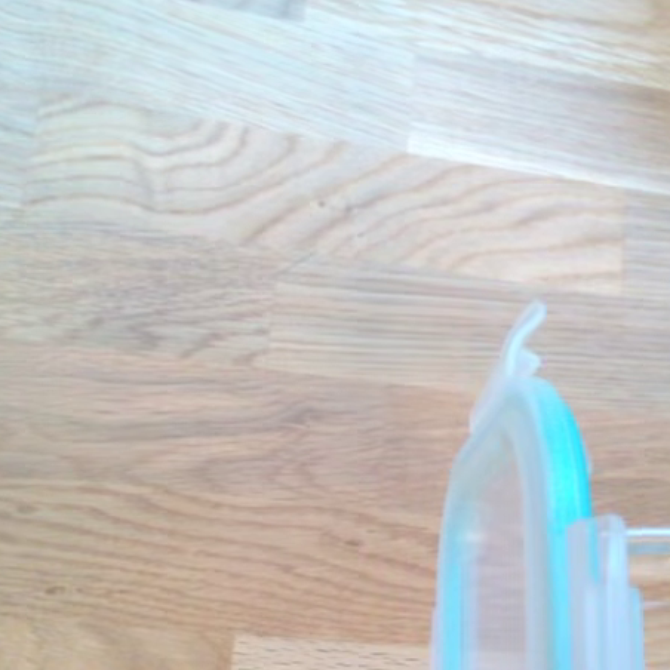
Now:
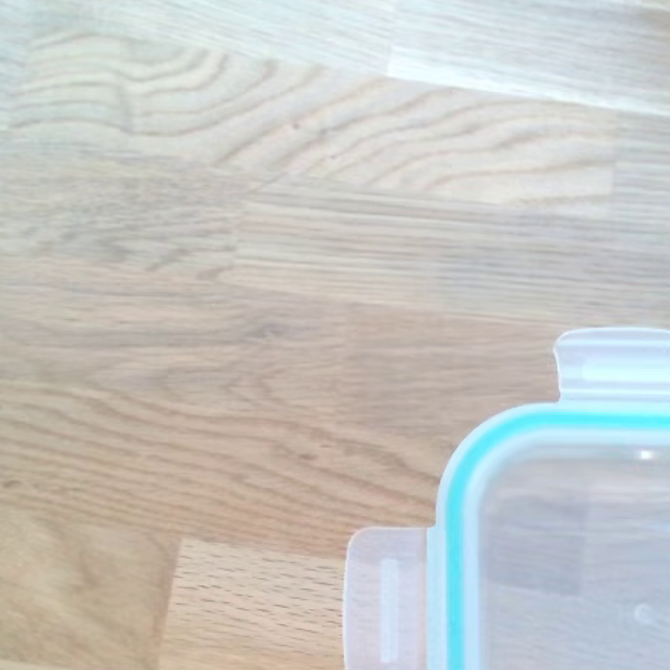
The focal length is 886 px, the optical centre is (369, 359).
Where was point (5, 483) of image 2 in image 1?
[47, 590]
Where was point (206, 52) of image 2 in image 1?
[226, 125]
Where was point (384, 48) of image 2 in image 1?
[403, 123]
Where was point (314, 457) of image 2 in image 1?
[361, 543]
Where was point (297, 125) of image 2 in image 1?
[322, 202]
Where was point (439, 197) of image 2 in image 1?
[464, 276]
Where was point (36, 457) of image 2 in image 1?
[78, 560]
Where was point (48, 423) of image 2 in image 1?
[88, 523]
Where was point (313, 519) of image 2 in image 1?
[363, 606]
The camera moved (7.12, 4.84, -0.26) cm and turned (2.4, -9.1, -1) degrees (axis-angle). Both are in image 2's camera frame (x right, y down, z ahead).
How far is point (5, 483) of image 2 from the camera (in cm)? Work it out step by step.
Same point in image 1: (47, 590)
Lens distortion: small
With the camera's turn undone = (47, 590) rotated by (-2.4, 9.1, 1) degrees = (192, 615)
Parallax in x = 192 - 5 = 187 px
Pixels from centre = 192 - 369 = -177 px
Depth = (focal length * move right - pixels from centre * move ahead) / parallax = (886 * 7.12 - (-177) * (-0.26)) / 187 = (6308.32 - 46.02) / 187 = 6262.3 / 187 = 33.5 cm
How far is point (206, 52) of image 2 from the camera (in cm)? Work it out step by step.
Same point in image 1: (226, 125)
Lens distortion: small
With the camera's turn undone = (226, 125) rotated by (-2.4, 9.1, 1) degrees = (372, 166)
Parallax in x = 372 - 206 = 166 px
Pixels from centre = 372 - 369 = 3 px
Depth = (focal length * move right - pixels from centre * move ahead) / parallax = (886 * 7.12 - 3 * (-0.26)) / 166 = (6308.32 - (-0.78)) / 166 = 6309.1 / 166 = 38.0 cm
